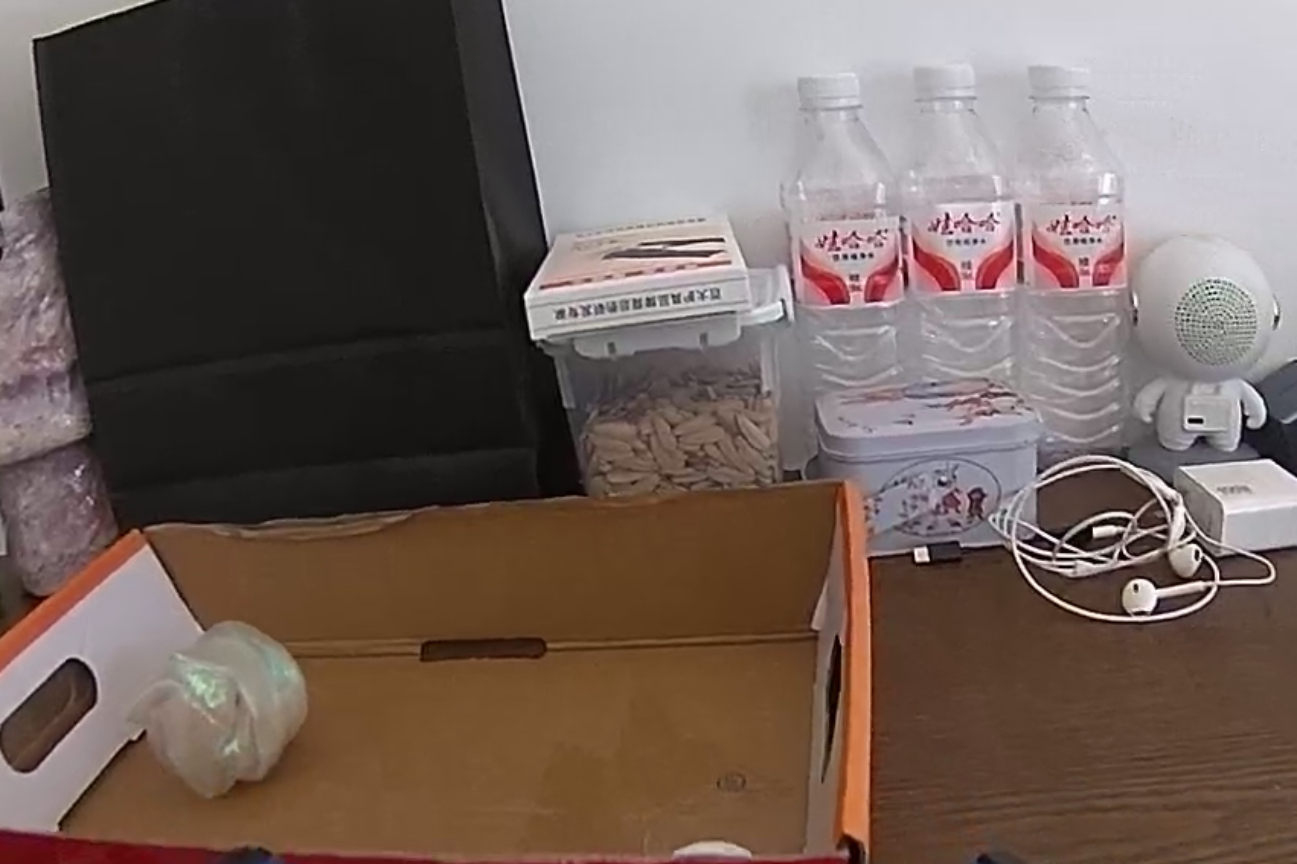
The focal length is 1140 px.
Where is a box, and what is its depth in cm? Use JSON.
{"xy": [935, 456], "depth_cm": 51.8}
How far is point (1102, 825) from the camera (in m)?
0.339
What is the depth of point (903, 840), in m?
0.350
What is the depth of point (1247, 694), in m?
0.389
